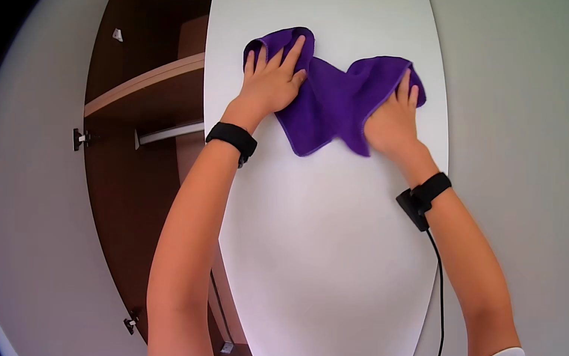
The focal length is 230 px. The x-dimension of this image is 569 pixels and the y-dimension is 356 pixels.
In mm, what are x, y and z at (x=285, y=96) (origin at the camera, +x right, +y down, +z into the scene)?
(-2, -118, 319)

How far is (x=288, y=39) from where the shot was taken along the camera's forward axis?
0.344 meters

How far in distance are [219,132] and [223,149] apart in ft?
0.094

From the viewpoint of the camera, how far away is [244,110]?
0.285 meters

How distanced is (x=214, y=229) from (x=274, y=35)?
0.325 m

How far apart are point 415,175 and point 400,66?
0.197m

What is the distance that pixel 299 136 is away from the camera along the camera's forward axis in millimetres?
370

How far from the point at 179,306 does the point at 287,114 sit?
0.311 metres

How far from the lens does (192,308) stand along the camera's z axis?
18.3 centimetres

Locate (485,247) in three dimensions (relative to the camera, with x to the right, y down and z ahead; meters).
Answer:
(0.251, 0.080, 0.197)

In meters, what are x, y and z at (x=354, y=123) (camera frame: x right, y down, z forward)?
(0.105, -0.087, 0.339)

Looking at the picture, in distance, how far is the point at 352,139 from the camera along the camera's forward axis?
1.130 feet

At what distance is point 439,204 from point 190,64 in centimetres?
49.4

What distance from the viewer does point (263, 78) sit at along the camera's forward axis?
0.339 meters

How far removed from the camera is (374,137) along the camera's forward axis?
0.317 m

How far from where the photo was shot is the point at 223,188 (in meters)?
0.246

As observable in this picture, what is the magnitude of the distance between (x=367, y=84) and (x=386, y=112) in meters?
0.053

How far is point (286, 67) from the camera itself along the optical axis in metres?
0.346
